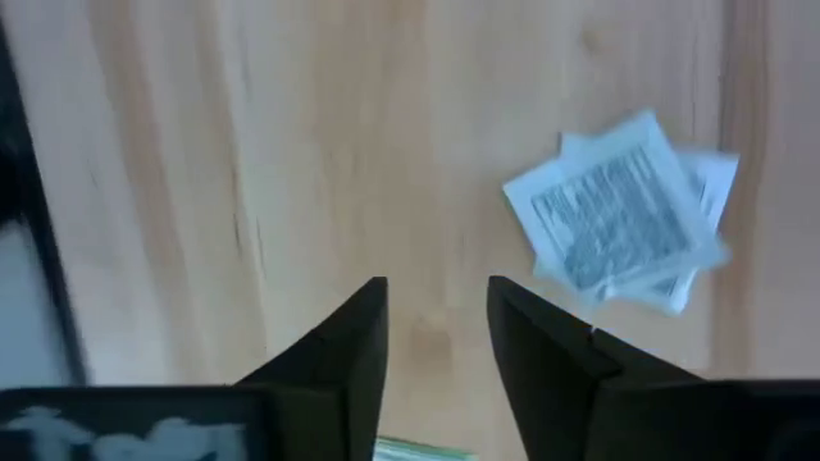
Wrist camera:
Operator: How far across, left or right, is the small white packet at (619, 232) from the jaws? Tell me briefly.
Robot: 0.057 m to the right.
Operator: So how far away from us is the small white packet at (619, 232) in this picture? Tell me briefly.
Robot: Its depth is about 0.133 m.
